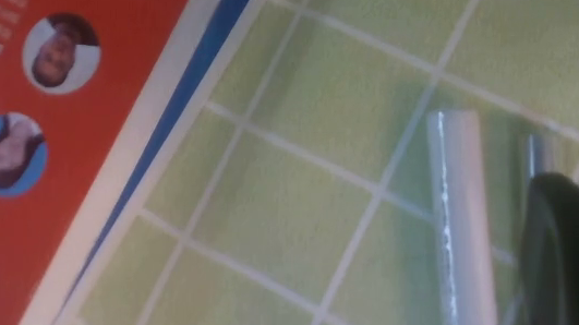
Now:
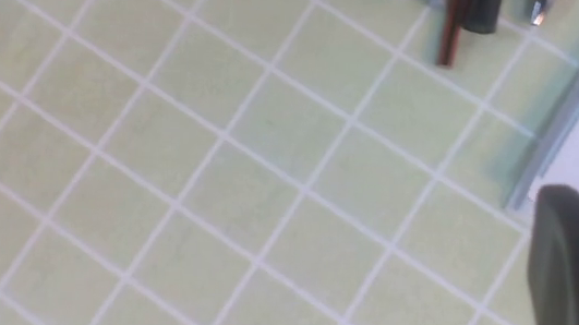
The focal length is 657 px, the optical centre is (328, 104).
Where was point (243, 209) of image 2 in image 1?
out of view
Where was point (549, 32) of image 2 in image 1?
out of view
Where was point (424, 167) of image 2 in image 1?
out of view
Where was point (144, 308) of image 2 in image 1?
out of view
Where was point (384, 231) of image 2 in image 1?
out of view
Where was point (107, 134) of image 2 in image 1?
out of view
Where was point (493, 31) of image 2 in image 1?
out of view
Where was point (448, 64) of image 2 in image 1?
out of view
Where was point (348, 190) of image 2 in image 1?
out of view
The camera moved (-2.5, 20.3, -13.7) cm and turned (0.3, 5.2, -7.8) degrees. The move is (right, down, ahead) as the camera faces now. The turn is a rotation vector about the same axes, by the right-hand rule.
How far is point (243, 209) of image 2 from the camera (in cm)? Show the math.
Match in image 1: out of view, so can't triangulate
Depth by eye ≈ 31.0 cm
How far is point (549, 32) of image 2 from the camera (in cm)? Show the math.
Match in image 1: out of view, so can't triangulate
Depth by eye ≈ 31.1 cm
